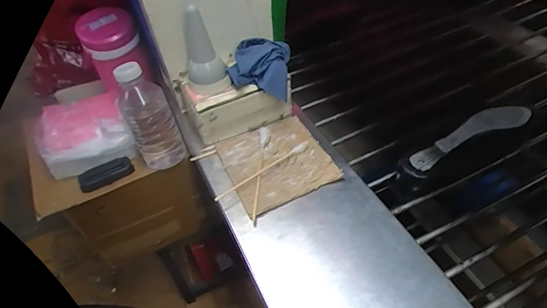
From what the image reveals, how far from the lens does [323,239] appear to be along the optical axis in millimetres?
565

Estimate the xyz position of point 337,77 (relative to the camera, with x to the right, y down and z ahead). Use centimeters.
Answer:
(16.3, -19.4, 93.4)

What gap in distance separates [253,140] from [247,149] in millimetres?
26

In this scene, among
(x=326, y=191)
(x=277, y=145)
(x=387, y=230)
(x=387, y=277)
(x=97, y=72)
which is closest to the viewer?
(x=387, y=277)

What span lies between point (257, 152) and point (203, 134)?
0.109 metres

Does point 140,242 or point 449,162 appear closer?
point 449,162

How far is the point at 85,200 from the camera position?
0.752 meters

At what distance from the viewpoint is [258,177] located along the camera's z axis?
0.639 metres

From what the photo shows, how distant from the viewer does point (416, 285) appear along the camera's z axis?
503 millimetres

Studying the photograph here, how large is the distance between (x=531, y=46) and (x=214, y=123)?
105.0 cm

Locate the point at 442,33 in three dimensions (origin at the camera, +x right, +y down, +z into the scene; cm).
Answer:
(47.6, -34.0, 103.5)

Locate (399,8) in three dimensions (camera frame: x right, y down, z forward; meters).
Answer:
(0.354, -0.409, 1.037)

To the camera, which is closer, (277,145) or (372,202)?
(372,202)

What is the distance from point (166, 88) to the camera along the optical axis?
2.941 feet

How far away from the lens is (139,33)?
2.408ft

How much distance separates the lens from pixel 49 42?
92.0cm

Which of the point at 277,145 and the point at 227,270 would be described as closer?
the point at 277,145

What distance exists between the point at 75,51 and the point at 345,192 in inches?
29.51

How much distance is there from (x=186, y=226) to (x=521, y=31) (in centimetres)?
106.6

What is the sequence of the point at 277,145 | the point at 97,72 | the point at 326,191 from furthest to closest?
the point at 97,72 > the point at 277,145 > the point at 326,191

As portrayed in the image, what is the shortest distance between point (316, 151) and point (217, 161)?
0.646 ft

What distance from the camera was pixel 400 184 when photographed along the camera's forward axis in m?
0.651

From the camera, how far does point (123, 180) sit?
77.4 cm
